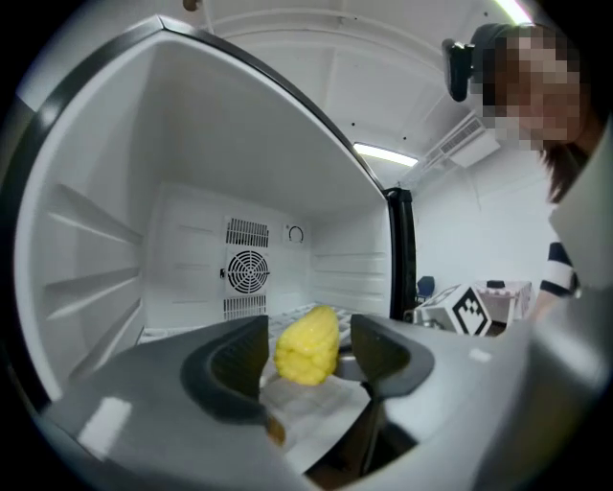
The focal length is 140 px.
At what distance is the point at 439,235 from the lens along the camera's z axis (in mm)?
3007

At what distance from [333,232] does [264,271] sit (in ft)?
0.613

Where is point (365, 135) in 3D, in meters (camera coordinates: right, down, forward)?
(1.052, -2.088, 2.270)

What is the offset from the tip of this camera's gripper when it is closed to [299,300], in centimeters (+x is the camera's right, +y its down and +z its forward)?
(-3.6, 9.0, 24.7)

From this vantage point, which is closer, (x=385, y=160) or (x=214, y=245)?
(x=214, y=245)

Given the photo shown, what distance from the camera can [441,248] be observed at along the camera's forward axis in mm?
2921

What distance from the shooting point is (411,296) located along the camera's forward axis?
241 millimetres

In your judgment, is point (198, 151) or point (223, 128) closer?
point (223, 128)

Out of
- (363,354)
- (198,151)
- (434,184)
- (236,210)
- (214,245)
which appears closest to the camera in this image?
(363,354)

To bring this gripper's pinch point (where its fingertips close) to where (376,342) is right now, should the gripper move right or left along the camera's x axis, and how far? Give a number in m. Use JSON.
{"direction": "right", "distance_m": 0.026}

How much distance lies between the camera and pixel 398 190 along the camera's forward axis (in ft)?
0.887

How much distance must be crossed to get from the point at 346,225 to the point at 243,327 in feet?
0.997

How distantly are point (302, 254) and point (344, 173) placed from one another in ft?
0.771

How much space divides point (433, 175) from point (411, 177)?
827 mm

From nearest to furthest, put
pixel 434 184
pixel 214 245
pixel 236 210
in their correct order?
1. pixel 214 245
2. pixel 236 210
3. pixel 434 184

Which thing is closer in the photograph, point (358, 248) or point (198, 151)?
point (198, 151)

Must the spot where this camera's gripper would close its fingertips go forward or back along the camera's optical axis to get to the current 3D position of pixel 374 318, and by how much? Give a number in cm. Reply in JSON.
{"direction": "back", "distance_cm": 3.3}

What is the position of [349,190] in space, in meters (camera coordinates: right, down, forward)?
(0.067, -0.095, 0.236)

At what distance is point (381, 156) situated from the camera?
2.128 m

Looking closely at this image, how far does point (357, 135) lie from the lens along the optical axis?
230.1 centimetres

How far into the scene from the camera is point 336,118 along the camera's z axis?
1971 mm

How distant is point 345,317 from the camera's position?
261 mm

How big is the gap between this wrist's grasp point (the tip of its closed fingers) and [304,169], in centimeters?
17.4

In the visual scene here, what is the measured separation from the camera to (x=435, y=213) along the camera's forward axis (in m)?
3.135

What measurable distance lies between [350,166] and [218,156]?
0.555 ft

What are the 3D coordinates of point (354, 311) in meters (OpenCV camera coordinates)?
(0.097, 0.144, 0.290)

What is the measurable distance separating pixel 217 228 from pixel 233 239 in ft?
0.111
